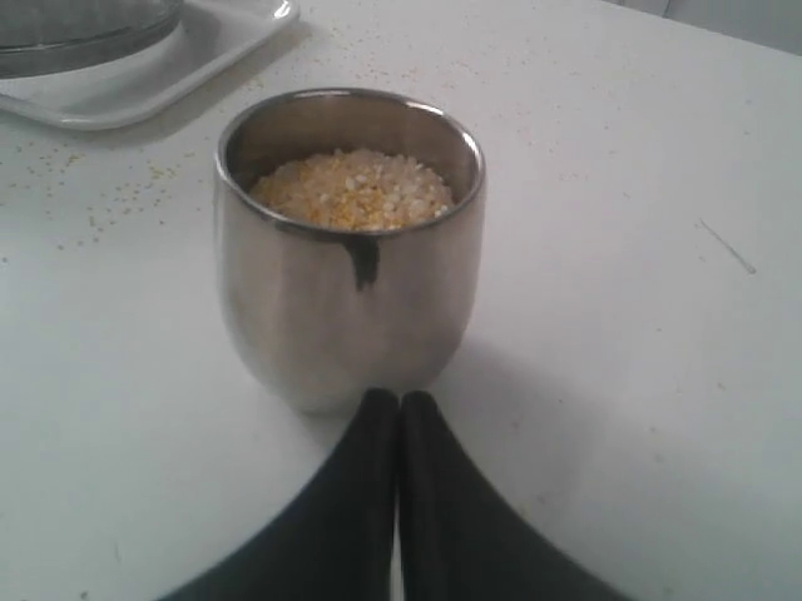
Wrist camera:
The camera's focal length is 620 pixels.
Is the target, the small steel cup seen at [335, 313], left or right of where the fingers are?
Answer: left
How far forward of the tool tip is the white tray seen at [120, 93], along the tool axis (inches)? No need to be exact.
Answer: 9 inches
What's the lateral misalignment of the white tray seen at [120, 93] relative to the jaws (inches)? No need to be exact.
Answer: 5 inches to the left
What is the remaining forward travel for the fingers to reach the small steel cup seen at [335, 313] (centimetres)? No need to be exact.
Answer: 3 centimetres
